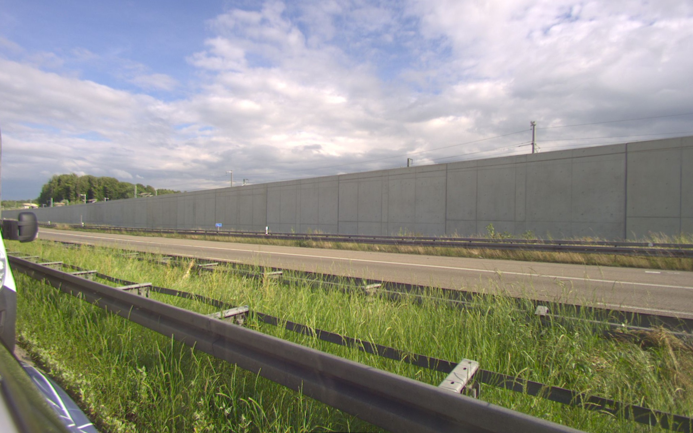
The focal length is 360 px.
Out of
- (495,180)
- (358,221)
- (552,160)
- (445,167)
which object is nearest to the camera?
(552,160)

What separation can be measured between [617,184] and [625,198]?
81 centimetres

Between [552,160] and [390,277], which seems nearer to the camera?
[390,277]

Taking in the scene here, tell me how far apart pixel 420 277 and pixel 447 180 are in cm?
1595

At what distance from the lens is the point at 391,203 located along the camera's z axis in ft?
92.9

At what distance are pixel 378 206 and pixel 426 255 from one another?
33.8 ft

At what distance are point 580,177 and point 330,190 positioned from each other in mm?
18834

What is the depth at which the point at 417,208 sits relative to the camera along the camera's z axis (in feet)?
88.0

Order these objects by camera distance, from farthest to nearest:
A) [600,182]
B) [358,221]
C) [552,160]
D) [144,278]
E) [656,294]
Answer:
[358,221] > [552,160] > [600,182] > [656,294] > [144,278]

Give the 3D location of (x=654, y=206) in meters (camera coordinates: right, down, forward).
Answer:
(15.96, -0.43, 18.31)

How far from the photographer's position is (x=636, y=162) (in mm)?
18773

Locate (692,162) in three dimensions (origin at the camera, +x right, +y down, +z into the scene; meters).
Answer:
(17.00, -2.46, 17.44)

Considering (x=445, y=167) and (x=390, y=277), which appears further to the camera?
(x=445, y=167)

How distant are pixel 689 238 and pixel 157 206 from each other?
191 ft

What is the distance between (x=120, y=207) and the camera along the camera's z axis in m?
64.5

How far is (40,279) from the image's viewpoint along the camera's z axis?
6.02 m

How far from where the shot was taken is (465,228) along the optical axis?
80.5 ft

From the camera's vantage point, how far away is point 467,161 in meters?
24.5

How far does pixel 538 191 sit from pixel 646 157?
5.19 metres

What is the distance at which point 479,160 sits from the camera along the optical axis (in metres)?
24.0

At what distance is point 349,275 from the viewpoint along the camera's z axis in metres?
11.1

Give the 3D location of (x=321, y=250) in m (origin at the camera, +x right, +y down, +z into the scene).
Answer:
(-1.26, 2.19, 22.95)

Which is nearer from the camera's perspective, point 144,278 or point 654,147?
point 144,278
